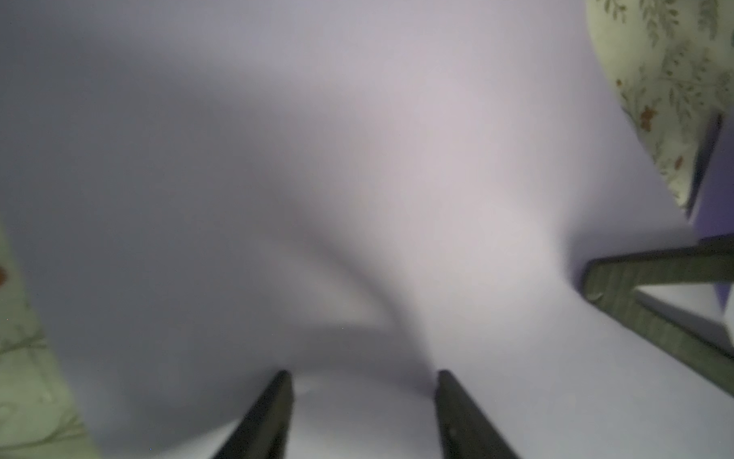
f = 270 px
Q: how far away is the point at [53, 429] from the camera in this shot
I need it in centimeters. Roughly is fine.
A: 7 cm
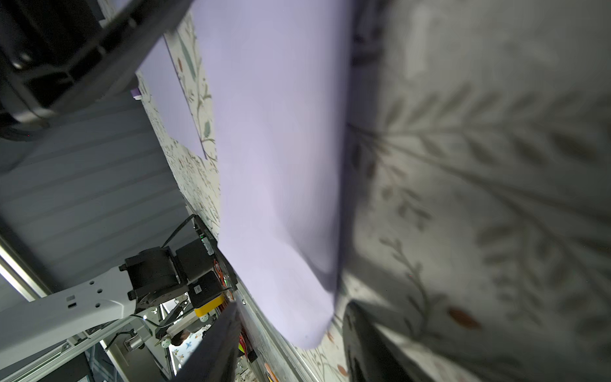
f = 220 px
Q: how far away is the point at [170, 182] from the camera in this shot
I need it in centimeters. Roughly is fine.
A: 64 cm
